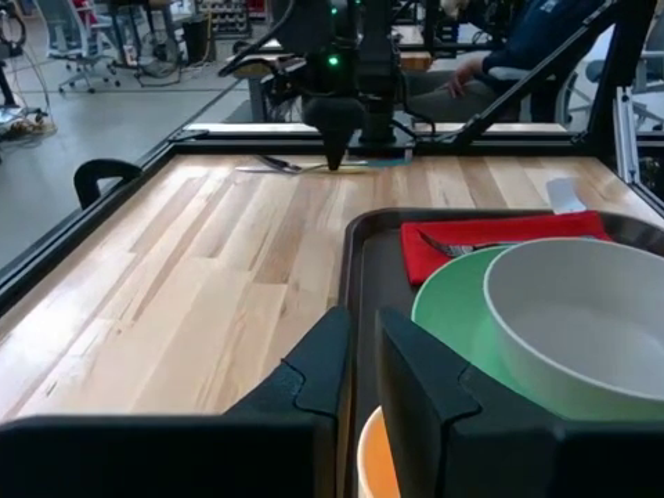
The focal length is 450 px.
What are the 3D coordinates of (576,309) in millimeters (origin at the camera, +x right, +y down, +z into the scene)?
(214, 53, 393)

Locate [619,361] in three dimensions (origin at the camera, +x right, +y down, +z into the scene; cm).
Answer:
(22.8, 8.9, 35.4)

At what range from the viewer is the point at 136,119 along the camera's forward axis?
4.043 metres

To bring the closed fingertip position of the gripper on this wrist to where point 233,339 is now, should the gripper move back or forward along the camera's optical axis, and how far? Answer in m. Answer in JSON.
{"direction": "forward", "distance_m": 0.299}

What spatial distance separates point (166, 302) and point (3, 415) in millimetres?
163

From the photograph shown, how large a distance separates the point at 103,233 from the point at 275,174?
27.5 centimetres

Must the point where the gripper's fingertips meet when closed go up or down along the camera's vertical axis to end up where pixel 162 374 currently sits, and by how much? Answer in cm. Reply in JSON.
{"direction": "down", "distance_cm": 8.6}

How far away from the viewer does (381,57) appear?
688 millimetres

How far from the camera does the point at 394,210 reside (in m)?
0.570

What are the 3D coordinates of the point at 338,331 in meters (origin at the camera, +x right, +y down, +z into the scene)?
(0.001, 0.017, 0.092)

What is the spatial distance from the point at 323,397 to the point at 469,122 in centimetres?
77.3

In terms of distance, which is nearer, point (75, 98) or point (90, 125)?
point (90, 125)

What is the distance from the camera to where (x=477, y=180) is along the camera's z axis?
0.688 m

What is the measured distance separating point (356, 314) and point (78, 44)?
5.784 metres

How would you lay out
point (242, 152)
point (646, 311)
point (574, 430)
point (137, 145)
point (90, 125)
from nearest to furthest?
point (574, 430) < point (646, 311) < point (242, 152) < point (137, 145) < point (90, 125)

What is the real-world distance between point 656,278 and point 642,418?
0.447 ft

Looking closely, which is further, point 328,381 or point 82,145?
point 82,145

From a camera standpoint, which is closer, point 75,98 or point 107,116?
point 107,116

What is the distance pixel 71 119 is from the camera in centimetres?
412.1

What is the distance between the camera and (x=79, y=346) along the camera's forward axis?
404 mm

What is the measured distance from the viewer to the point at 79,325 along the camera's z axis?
1.407ft

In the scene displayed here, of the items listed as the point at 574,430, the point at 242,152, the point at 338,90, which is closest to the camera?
the point at 574,430

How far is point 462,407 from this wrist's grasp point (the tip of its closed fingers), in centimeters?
4.8

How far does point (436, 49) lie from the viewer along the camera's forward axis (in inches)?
76.32

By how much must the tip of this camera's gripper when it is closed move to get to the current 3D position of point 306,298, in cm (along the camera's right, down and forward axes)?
(-3.5, 3.0, 34.6)

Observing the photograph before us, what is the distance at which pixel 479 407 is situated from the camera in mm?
62

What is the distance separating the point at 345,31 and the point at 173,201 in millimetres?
345
